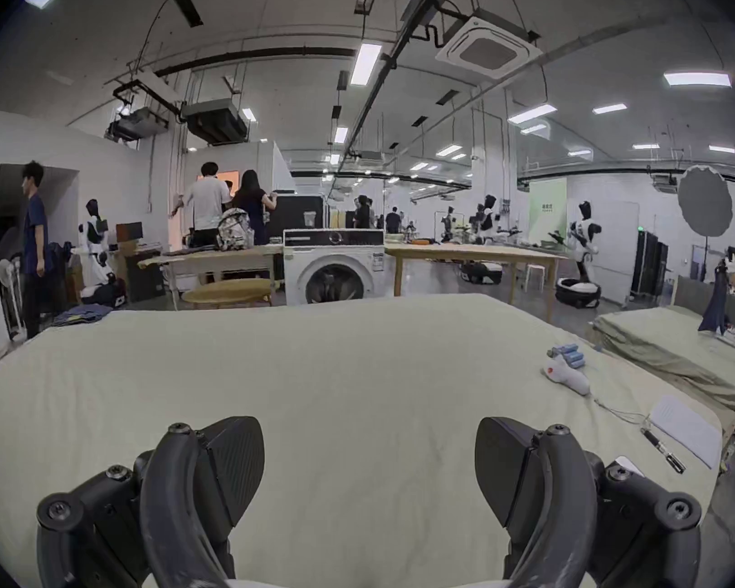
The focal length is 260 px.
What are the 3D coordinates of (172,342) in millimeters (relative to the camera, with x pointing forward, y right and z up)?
(590, -558, -134)

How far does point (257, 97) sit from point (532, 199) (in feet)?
26.573

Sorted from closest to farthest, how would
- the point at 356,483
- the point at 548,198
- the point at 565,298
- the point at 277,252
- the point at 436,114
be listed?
the point at 356,483 < the point at 277,252 < the point at 565,298 < the point at 548,198 < the point at 436,114

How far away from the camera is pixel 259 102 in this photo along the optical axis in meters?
6.286

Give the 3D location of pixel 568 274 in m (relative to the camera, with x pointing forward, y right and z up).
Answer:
(3.543, 3.437, 0.355)

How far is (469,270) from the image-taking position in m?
4.236

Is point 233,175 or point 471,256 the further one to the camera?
point 233,175

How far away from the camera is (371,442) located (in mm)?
336

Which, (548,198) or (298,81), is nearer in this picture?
(548,198)

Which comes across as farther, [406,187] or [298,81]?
[406,187]

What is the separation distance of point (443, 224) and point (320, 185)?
430.9cm

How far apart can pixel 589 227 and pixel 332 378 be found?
4.086m

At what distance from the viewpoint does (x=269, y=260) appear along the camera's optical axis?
163.7cm

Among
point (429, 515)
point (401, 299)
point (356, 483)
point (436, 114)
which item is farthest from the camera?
point (436, 114)

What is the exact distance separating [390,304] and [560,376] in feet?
2.190

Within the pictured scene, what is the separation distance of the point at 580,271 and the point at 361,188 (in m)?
6.707

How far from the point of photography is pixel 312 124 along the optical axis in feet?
24.307

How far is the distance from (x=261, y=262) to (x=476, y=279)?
3611 millimetres

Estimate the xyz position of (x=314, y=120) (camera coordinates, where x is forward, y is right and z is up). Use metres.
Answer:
(7.332, -1.781, 5.862)

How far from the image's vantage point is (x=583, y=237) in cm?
265.3

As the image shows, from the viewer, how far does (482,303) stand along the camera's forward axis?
3.339 ft

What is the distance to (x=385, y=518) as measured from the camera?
21.5 centimetres

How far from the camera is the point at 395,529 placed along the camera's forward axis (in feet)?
0.657
